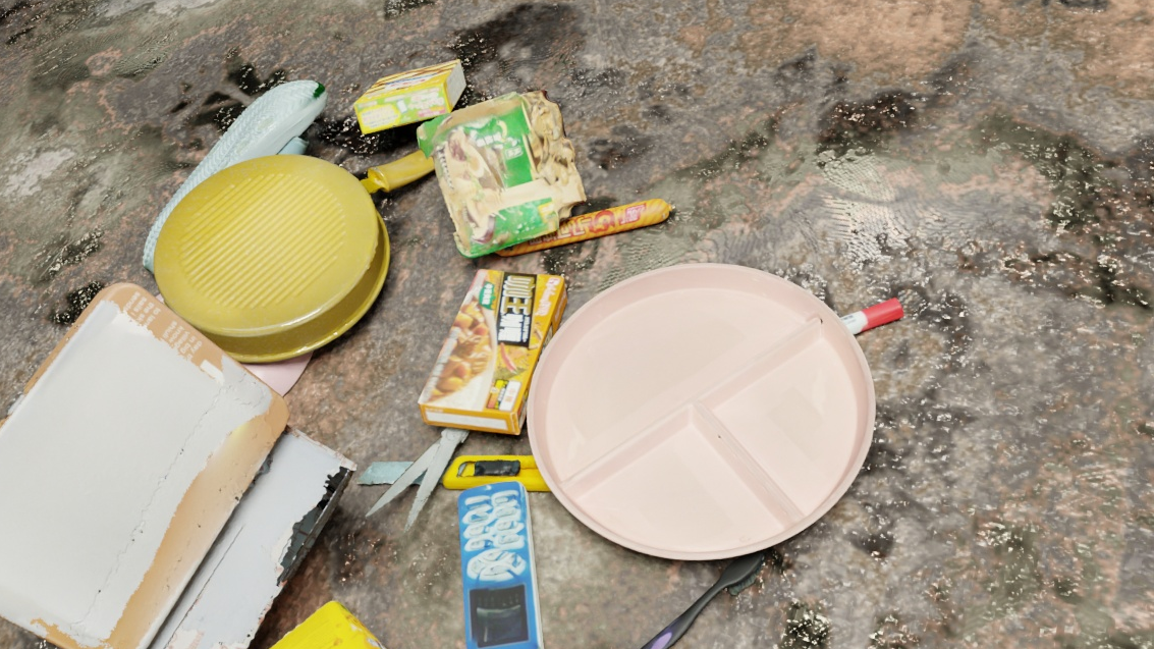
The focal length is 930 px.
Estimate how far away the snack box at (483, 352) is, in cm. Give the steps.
Edges: (521, 273), (464, 429)
Physical span ≈ 12.7 cm
Span in pixels = √((521 - 464)² + (429 - 273)²) = 166 px
Depth = focal length × physical span / span in pixels = 930 × 12.7 / 166 = 71.2 cm
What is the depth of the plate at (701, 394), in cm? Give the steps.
Edges: (528, 411), (874, 411)
Physical span ≈ 23.7 cm
Span in pixels = 874 - 528 = 346 px
Depth = focal length × physical span / span in pixels = 930 × 23.7 / 346 = 63.7 cm
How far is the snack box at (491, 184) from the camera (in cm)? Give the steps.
Edges: (480, 103), (530, 240)
Physical span ≈ 12.4 cm
Span in pixels = √((530 - 480)² + (240 - 103)²) = 146 px
Depth = focal length × physical span / span in pixels = 930 × 12.4 / 146 = 79.0 cm
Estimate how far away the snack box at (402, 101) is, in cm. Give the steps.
Edges: (354, 110), (465, 83)
Physical span ≈ 11.2 cm
Span in pixels = √((465 - 354)² + (110 - 83)²) = 114 px
Depth = focal length × physical span / span in pixels = 930 × 11.2 / 114 = 91.4 cm
